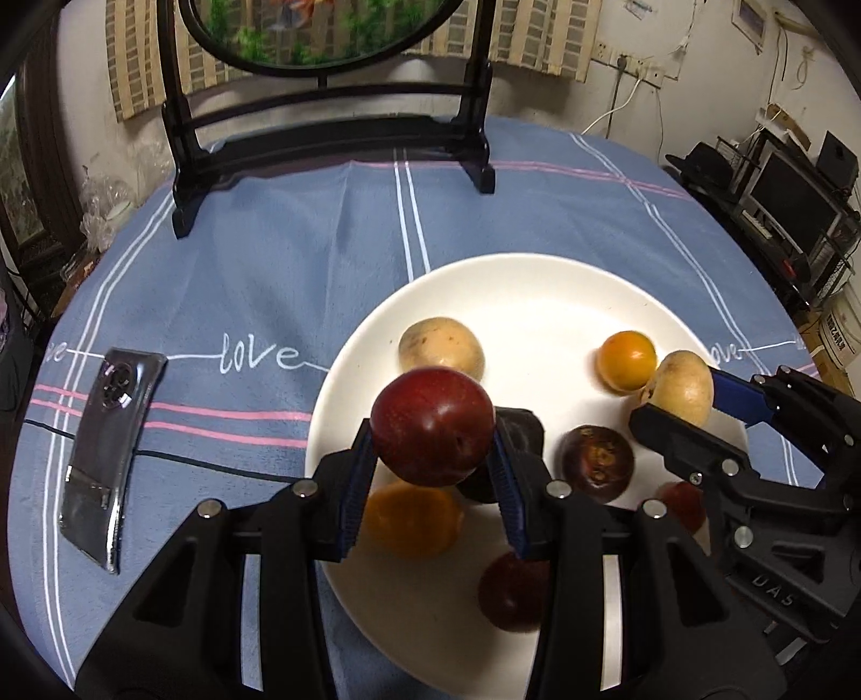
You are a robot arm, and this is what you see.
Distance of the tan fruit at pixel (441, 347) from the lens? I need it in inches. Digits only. 6.2
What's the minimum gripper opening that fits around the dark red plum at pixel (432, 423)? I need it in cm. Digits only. 3.9
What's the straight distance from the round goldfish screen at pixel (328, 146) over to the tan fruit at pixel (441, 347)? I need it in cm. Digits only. 29.3
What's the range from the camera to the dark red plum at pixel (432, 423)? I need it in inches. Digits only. 3.7
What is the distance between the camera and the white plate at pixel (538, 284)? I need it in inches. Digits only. 8.1
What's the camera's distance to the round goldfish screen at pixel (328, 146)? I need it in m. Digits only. 0.310
